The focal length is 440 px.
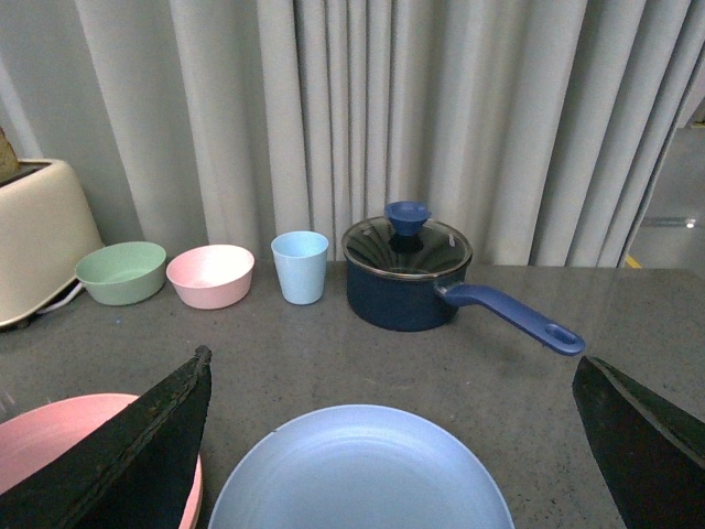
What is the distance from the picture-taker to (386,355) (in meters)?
0.52

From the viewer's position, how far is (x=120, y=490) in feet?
0.22

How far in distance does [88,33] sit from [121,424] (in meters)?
0.62

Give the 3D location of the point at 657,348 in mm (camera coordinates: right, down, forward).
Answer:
(378, 98, 540)

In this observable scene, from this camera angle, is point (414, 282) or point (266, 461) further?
point (414, 282)

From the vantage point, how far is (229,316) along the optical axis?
1.907 ft

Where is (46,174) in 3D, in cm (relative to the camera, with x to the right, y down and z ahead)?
(-40.5, -12.6, 57.5)

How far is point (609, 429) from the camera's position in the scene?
87mm

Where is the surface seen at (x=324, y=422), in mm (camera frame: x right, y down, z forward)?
(-27, 143, 410)

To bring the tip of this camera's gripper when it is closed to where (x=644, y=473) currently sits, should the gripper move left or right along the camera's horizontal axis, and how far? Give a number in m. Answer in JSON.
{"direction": "right", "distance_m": 0.045}

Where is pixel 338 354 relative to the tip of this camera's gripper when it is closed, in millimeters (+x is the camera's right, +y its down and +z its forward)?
(-25, 78, 421)

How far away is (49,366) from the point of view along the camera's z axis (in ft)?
1.63

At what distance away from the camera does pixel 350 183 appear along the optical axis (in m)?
0.65

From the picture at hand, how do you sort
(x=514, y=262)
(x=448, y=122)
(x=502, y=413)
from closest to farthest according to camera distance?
(x=502, y=413) < (x=448, y=122) < (x=514, y=262)

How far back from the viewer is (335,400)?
46.0cm

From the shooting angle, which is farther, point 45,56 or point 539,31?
point 45,56

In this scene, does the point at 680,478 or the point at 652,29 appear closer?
the point at 680,478

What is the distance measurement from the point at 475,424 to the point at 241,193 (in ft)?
1.50

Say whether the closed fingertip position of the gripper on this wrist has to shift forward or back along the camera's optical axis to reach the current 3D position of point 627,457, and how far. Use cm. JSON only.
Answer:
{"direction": "back", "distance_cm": 1.8}

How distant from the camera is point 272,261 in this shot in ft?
2.34

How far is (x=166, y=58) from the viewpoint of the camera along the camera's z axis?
58.9 cm

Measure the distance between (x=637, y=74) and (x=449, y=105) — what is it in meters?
0.23

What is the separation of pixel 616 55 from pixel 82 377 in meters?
0.73

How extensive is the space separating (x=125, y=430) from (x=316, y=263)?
50.9cm

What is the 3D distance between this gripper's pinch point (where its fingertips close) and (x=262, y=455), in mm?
319

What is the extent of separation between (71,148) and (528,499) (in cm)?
73.0

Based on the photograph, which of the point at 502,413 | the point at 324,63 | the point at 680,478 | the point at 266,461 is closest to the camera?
the point at 680,478
